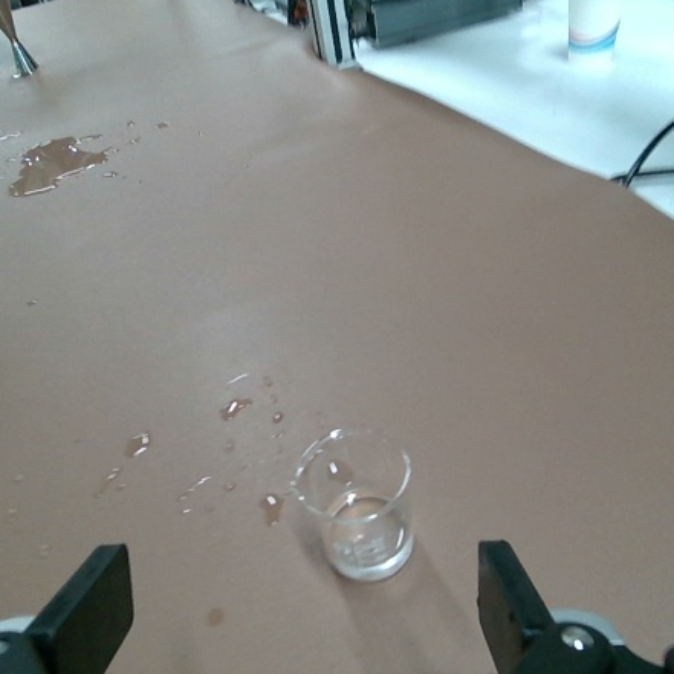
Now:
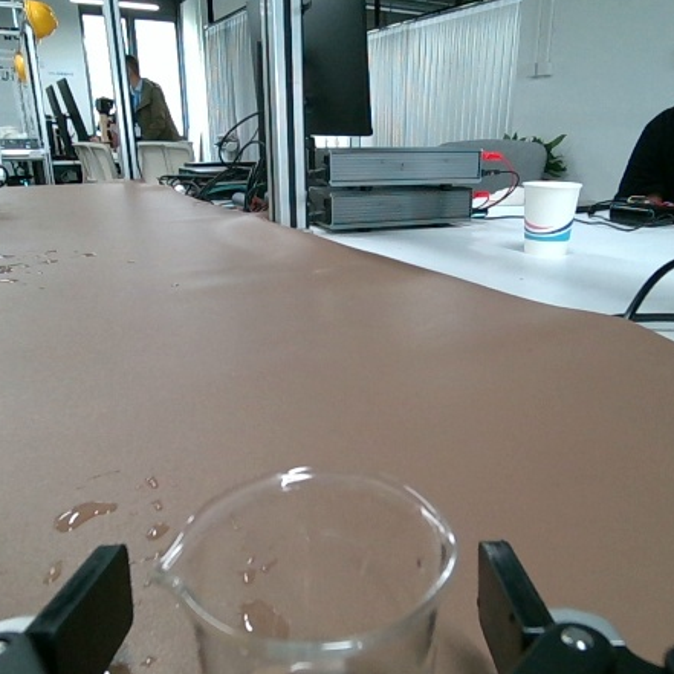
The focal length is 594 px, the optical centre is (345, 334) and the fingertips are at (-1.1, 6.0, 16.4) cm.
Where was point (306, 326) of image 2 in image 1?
[358, 214]
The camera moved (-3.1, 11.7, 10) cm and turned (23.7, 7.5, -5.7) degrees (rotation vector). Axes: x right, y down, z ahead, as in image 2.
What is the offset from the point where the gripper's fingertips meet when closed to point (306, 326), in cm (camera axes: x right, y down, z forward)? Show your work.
In image 1: (358, 214)
Lens distortion: small
Corrected for the turn = (358, 214) rotated by (-23.7, -7.5, 5.7) degrees = (278, 461)
Shift in y = 461 - 326 = 135 px
Pixels from centre = 461 - 334 = 127 px
Depth = (focal length · move down - pixels from centre · move ahead) / shift = (594 · 11.7 - 127 · 10) / 135 = (6949.8 - 1270) / 135 = 5679.8 / 135 = 42.1 cm
Right of the camera = (x - centre x) · depth / focal length = (306 - 345) · 42.1 / 594 = -2.8 cm
Down from the camera = (y - centre y) · depth / focal length = (326 - 334) · 42.1 / 594 = -0.6 cm
From the fingertips = (right, down, depth) - fingertips = (-2.8, -0.6, 42.1) - (-1.1, 6.0, 16.4) = (-1.7, -6.6, 25.7) cm
Would the fingertips close on that exact spot? no
